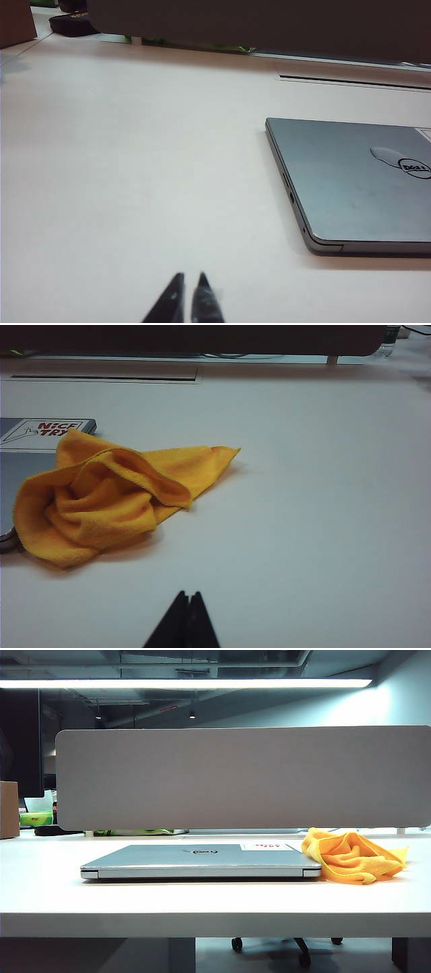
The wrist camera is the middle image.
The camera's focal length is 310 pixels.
farther from camera (pixel (x=269, y=615) vs the rag at pixel (x=107, y=496)) ... the rag at pixel (x=107, y=496)
pixel (x=242, y=338) depth estimate ... 68cm
shallower of pixel (x=217, y=509) and pixel (x=112, y=550) ... pixel (x=112, y=550)
camera range to pixel (x=24, y=634) ... 21cm
pixel (x=269, y=615) to the rag at pixel (x=107, y=496) dist ... 17cm
